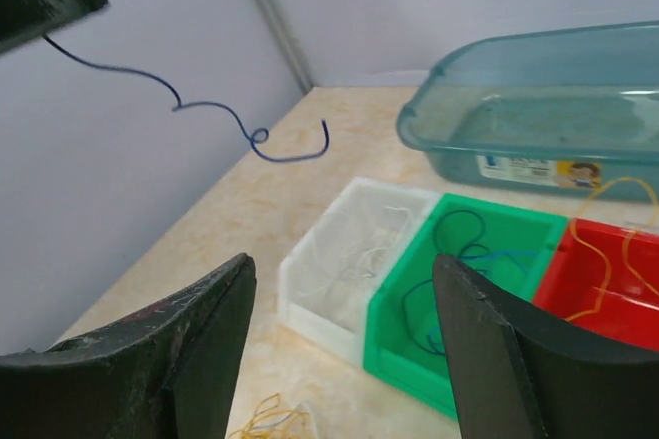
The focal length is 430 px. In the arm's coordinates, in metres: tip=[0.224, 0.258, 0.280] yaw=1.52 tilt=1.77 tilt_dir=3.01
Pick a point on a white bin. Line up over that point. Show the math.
White bin: at (337, 264)
Where the gripper would land: below the picture
Offset right in the picture ≈ -0.103 m
Offset up in the picture ≈ 0.241 m
Picture right, in the arm's axes = (cos(yaw), sin(yaw)) = (cos(1.52), sin(1.52)) = (0.051, 0.999)
Picture up, in the arm's axes = (-sin(yaw), cos(yaw)) = (-0.999, 0.051)
Move = offset right · picture right + offset up · picture up = -0.103 · (0.051, 0.999) + 0.241 · (-0.999, 0.051) = (-0.246, -0.091) m
Target = tip + move = (0.224, 0.258) + (-0.246, -0.091) = (-0.022, 0.167) m
Length of the move = √((-0.246)² + (-0.091)²) = 0.262 m
Lined up already (within 0.02 m)? 0.262 ≥ 0.02, so no
